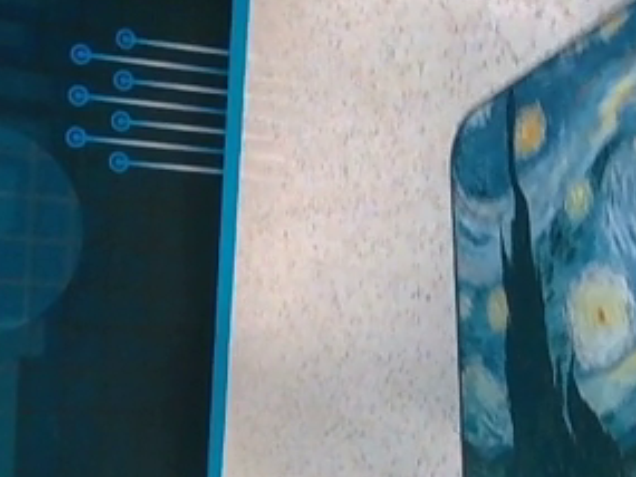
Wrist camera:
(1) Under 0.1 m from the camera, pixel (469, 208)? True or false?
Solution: False
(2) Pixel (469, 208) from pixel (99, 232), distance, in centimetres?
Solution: ~57 cm
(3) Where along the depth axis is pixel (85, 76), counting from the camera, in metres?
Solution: ~0.77 m
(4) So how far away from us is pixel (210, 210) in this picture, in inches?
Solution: ~32 in
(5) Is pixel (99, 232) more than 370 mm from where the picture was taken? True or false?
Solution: True
